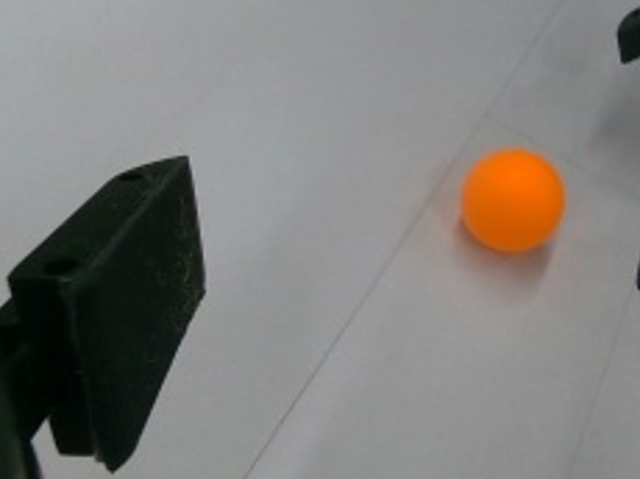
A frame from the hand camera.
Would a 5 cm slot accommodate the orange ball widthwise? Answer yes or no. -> Yes
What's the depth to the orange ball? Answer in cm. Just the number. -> 22
